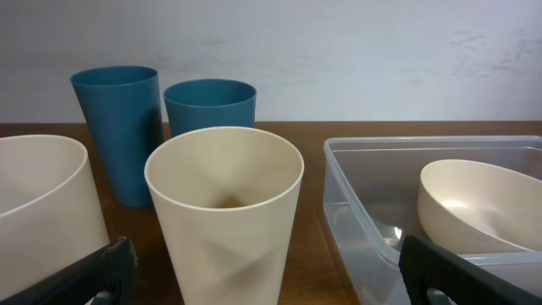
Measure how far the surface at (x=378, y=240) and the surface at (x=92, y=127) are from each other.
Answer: about 32cm
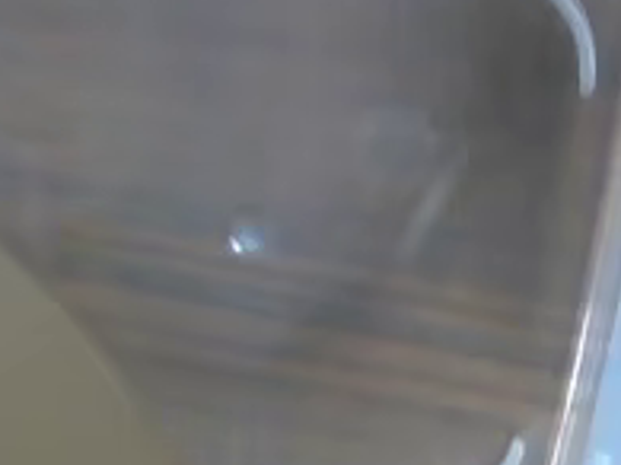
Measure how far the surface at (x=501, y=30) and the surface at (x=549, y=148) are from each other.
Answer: about 3cm
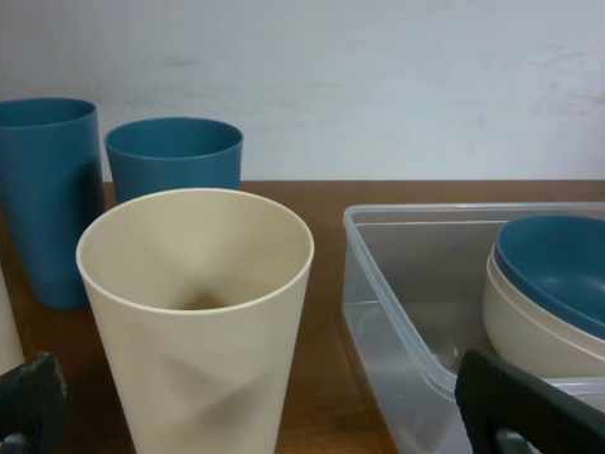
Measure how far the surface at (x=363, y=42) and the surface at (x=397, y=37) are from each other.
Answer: about 5cm
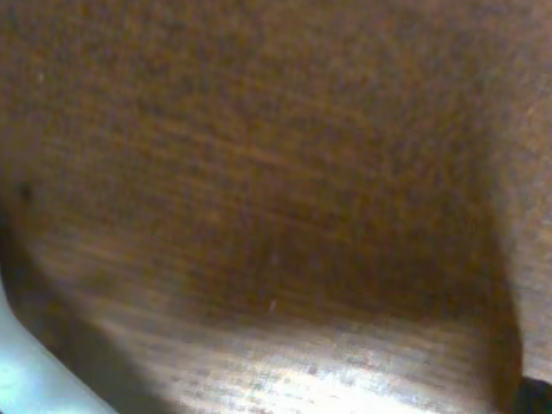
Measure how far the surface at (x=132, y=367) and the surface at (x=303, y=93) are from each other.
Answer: about 6cm
